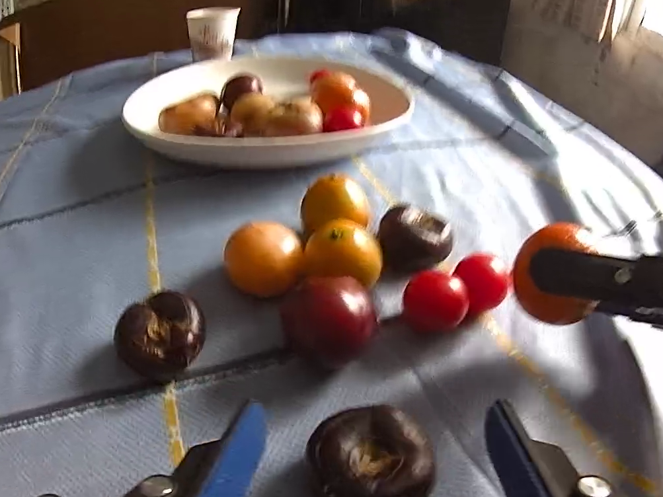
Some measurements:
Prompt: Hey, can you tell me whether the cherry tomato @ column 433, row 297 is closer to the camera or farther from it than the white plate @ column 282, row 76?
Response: closer

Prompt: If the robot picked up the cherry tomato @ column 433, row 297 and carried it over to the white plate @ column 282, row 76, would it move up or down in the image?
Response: up

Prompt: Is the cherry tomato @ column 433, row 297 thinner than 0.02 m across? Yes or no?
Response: no

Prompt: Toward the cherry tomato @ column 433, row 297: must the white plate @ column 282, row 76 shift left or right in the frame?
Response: right

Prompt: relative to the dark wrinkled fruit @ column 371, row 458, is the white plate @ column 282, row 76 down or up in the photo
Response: up

